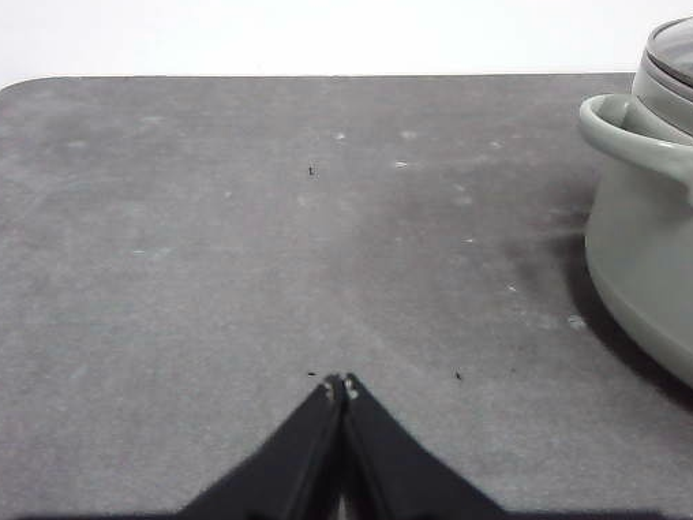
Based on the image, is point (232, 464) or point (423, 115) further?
point (423, 115)

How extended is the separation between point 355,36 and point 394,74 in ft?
0.219

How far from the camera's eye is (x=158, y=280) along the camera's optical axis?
0.384m

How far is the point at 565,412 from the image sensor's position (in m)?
0.297

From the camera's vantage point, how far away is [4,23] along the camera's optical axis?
711 millimetres

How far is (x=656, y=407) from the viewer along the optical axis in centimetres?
29.9

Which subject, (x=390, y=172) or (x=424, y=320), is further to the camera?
(x=390, y=172)

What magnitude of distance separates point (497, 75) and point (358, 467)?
72.7 cm

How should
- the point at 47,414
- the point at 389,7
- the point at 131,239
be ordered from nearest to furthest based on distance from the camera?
the point at 47,414, the point at 131,239, the point at 389,7

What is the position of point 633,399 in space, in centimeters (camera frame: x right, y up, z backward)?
(14.0, -6.8, -30.3)

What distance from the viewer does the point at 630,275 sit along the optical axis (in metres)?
0.302

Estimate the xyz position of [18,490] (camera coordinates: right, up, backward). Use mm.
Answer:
(-136, -96, -255)

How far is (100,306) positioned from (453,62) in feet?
1.877

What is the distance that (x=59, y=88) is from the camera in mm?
712

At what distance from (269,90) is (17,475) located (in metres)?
0.529

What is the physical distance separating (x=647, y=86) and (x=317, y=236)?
0.728ft

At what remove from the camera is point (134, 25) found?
0.724 m

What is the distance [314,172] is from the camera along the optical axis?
521mm

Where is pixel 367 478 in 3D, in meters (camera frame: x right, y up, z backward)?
(0.003, -0.031, -0.088)

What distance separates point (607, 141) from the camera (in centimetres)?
25.9

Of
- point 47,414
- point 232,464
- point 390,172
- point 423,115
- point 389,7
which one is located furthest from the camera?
point 389,7

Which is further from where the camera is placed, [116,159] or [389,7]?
[389,7]

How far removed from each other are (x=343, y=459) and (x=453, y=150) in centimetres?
47.8
